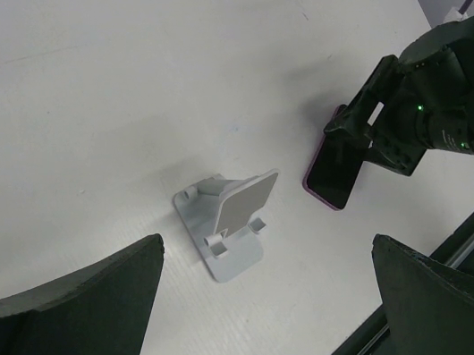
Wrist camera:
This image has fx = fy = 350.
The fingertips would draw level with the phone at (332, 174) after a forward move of 248 mm.
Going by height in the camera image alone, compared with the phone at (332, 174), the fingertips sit lower.
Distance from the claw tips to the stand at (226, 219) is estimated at 171 mm.
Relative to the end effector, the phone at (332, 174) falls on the right.
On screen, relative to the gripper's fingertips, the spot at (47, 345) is lower.
